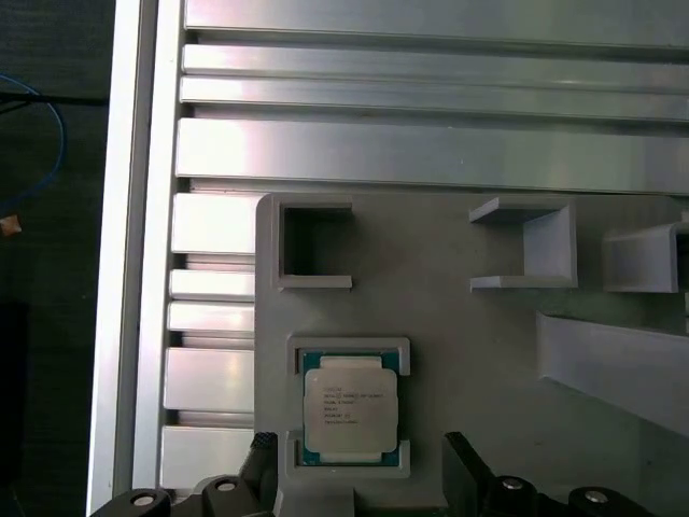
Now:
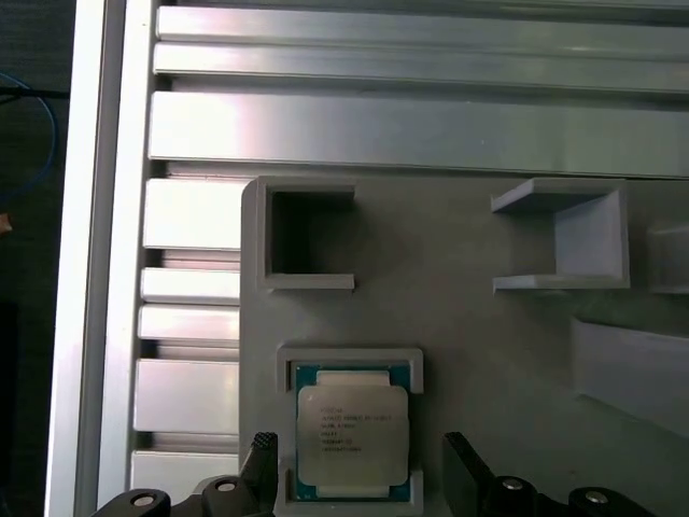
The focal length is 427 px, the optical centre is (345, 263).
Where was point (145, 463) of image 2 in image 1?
[174, 437]
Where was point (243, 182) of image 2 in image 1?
[258, 196]
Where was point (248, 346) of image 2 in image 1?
[261, 336]
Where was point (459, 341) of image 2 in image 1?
[441, 332]
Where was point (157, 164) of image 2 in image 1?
[183, 180]
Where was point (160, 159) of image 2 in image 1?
[186, 177]
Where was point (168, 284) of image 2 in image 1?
[193, 284]
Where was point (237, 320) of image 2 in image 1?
[252, 314]
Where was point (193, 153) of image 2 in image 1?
[214, 171]
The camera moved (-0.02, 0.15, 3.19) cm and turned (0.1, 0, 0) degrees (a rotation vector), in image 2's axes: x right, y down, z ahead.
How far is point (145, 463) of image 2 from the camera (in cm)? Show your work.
Same point in image 1: (174, 437)
Lens distortion: small
With the camera's turn undone = (174, 437) rotated by (-0.1, 0, 0) degrees = (174, 438)
Disparity in x = 174 − 145 = 29 px
Pixels from centre = 174 − 345 = -171 px
Depth = (focal length × move right − pixels from centre × move ahead) ÷ disparity = (427 × (-0.02) − (-171) × 3.19) ÷ 29 = (-8.54 − (-545.49)) ÷ 29 = 536.95 ÷ 29 = 18.5 cm
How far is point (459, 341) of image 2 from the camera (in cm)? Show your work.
Same point in image 1: (441, 332)
Lens distortion: small
With the camera's turn undone = (441, 332) rotated by (-0.1, 0, 0) degrees = (441, 333)
Disparity in x = 441 − 459 = -18 px
Pixels from centre = 441 − 345 = 96 px
Depth = (focal length × move right − pixels from centre × move ahead) ÷ disparity = (427 × (-0.02) − 96 × 3.19) ÷ (-18) = (-8.54 − 306.24) ÷ (-18) = -314.78 ÷ (-18) = 17.5 cm
